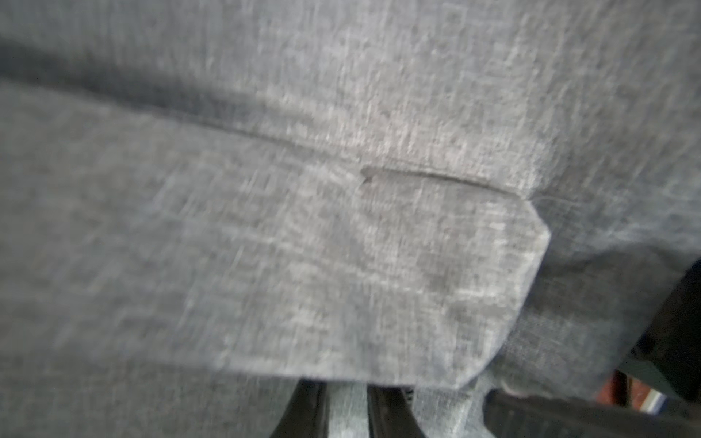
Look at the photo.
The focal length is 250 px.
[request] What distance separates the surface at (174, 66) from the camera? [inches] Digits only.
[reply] 2.6
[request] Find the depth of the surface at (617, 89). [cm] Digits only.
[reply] 6.9
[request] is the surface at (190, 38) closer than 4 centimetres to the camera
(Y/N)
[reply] N
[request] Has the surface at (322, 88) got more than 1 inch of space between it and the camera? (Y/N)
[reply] Y
